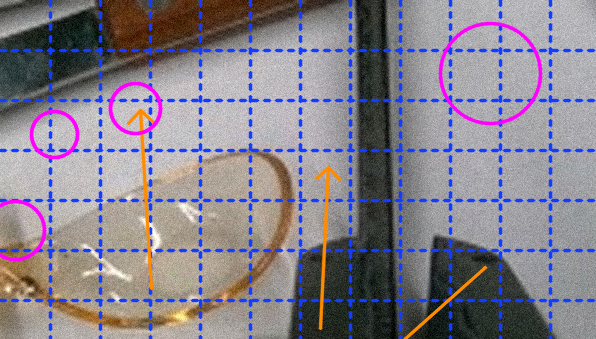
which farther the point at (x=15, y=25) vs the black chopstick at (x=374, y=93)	point at (x=15, y=25)
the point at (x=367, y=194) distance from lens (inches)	4.1
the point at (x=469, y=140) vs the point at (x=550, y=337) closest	point at (x=550, y=337)
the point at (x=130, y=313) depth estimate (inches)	4.5
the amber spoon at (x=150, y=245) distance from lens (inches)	4.7
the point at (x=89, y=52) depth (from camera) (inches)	5.1
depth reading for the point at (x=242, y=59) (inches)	5.3
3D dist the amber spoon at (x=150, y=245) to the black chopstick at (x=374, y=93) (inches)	1.7
